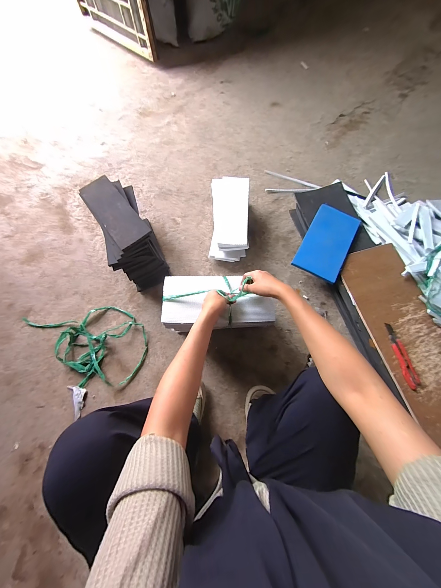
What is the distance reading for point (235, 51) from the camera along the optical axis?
57.81 inches

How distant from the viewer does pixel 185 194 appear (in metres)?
0.918

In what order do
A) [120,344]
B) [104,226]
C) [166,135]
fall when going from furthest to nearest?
[166,135], [120,344], [104,226]

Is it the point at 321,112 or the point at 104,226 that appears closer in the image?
the point at 104,226

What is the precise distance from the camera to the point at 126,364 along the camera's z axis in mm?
701

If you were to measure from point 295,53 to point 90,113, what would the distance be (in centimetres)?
134.7

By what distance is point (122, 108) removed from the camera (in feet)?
3.769

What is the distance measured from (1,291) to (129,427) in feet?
2.798

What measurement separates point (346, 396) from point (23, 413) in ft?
2.919

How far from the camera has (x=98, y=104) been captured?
1.165 meters

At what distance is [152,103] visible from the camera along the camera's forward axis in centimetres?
114.1

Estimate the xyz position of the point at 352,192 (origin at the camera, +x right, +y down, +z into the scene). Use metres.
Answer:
(0.543, -0.418, 0.878)

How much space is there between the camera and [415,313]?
67.6 centimetres

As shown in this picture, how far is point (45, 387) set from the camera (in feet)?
2.251

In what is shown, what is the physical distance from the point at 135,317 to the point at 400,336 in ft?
2.779

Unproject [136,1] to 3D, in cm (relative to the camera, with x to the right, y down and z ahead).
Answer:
(-40.7, -142.7, 104.0)

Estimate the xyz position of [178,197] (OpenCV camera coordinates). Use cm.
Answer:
(-18.0, -41.5, 91.6)

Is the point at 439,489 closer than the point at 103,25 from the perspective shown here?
Yes

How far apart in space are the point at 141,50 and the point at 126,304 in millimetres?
1502

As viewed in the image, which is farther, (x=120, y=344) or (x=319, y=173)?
(x=319, y=173)

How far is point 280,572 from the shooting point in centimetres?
13.2

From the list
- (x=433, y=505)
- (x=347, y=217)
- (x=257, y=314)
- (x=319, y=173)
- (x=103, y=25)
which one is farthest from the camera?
(x=103, y=25)

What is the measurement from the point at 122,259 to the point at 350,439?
65.7 cm
